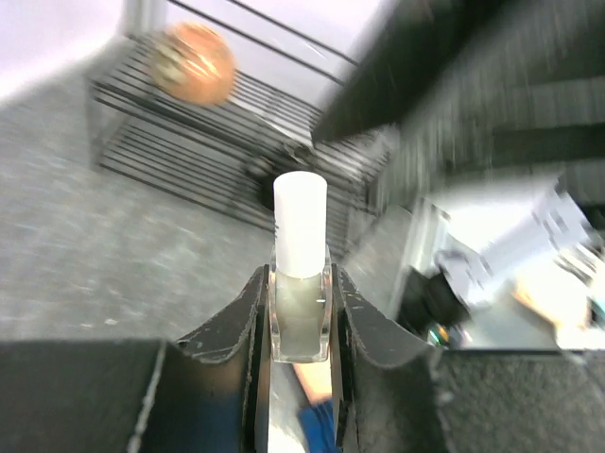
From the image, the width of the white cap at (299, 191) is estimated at 1.5 cm.
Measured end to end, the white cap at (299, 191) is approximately 3.2 cm.
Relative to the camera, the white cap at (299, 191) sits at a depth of 10.3 cm.
